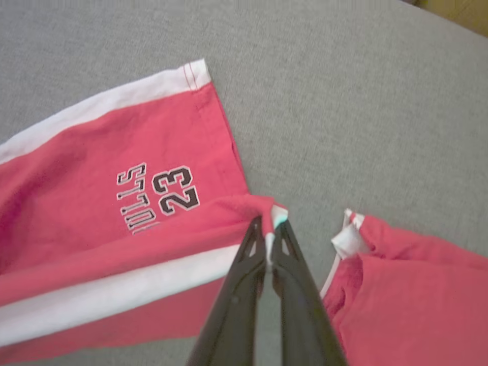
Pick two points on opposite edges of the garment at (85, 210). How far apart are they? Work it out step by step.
True span ≈ 19.8 cm
Opposite edges: (53, 116), (132, 343)
Span in pixels = √((132 - 53)² + (343 - 116)²) = 240 px
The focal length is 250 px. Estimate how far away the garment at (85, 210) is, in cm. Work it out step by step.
Depth = focal length · true span / span in pixels = 250 · 19.8 / 240 = 20.6 cm
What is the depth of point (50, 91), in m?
0.207
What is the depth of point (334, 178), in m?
0.210
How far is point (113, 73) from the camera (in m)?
0.208
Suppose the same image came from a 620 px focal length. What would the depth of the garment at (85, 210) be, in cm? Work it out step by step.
Depth = focal length · true span / span in pixels = 620 · 19.8 / 240 = 51.1 cm
